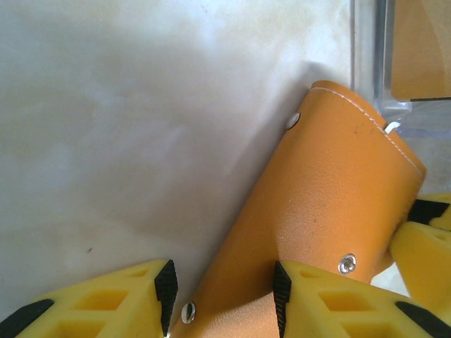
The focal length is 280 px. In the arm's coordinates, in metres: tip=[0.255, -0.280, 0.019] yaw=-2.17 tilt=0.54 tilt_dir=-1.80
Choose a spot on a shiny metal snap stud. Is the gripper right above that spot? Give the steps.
Shiny metal snap stud: at (188, 310)
Spot straight below the gripper: (223, 272)
Gap right in the picture ≈ -0.012 m
Gap up in the picture ≈ -0.012 m
Picture right, in the arm's axes = (cos(yaw), sin(yaw)) = (cos(-2.17), sin(-2.17)) = (-0.564, -0.826)
Picture up, in the arm's axes = (-sin(yaw), cos(yaw)) = (0.826, -0.564)
Move = gap right × picture right + gap up × picture up = -0.012 × (-0.564, -0.826) + (-0.012) × (0.826, -0.564) = (-0.003, 0.017) m
Goal = tip + move = (0.255, -0.280) + (-0.003, 0.017) = (0.252, -0.263) m
Length of the move = √((-0.003)² + 0.017²) = 0.017 m
Lined up (within 0.02 m)? 0.017 < 0.02, so yes
